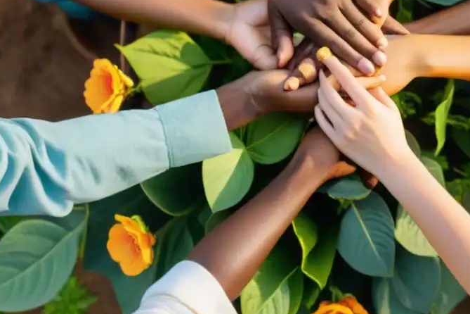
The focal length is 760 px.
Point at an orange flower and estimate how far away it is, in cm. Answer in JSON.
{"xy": [131, 245], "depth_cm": 95.9}
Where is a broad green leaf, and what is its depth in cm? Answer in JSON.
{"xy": [28, 265], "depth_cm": 105.0}
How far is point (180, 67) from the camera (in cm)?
101.1
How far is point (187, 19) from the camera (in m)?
1.019
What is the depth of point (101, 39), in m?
1.412
